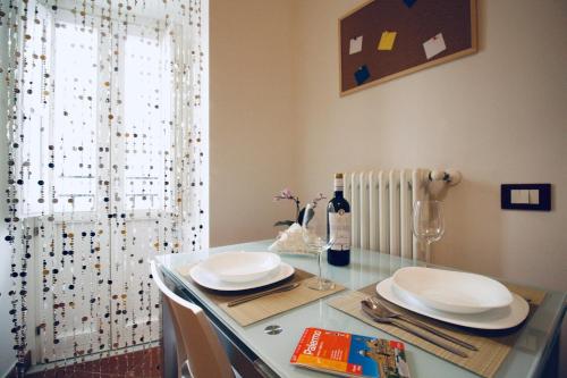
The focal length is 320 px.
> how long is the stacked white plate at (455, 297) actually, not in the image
30.8 cm
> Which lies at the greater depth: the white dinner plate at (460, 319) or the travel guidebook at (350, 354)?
the white dinner plate
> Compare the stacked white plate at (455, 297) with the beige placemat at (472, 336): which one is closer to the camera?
the beige placemat
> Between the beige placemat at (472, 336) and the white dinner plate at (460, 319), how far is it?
3.4 cm
